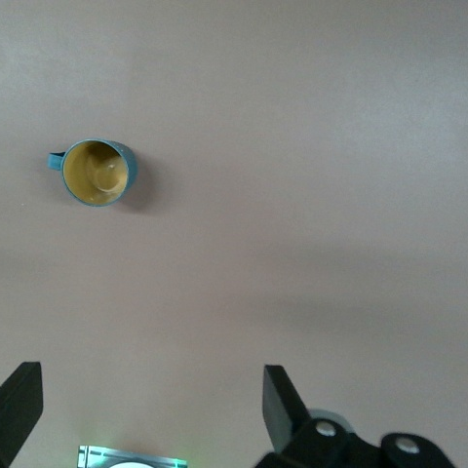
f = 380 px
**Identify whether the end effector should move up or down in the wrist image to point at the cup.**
up

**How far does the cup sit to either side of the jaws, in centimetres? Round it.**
left: 11cm

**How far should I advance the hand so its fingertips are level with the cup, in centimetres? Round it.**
40cm

